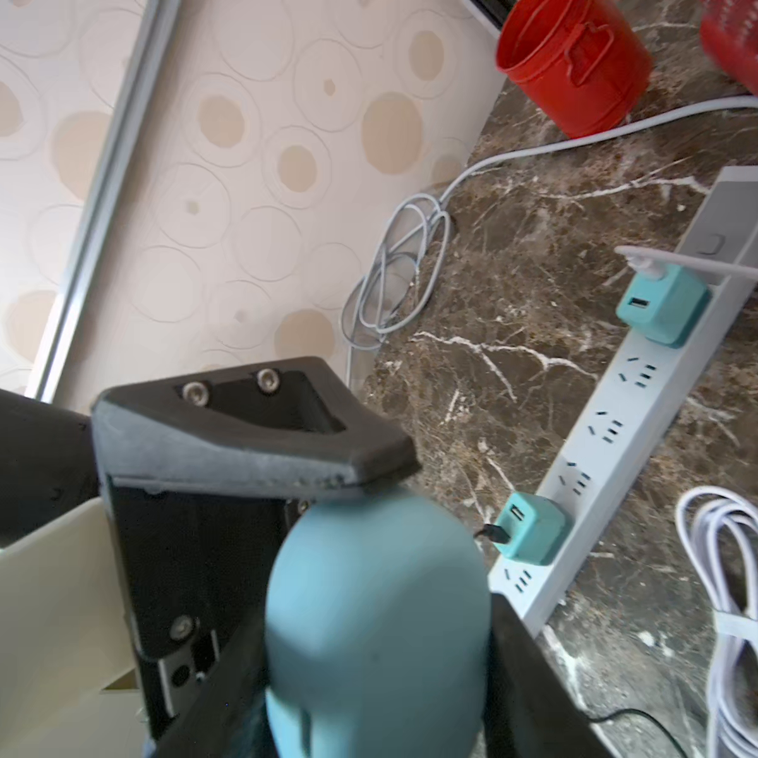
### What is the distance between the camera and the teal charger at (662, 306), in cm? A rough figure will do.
Looks like 26 centimetres.

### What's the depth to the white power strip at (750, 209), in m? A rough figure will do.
Roughly 0.27 metres.

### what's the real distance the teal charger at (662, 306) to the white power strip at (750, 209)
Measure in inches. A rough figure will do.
Looks like 4 inches.

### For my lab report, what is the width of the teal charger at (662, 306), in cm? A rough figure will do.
Close to 5 centimetres.

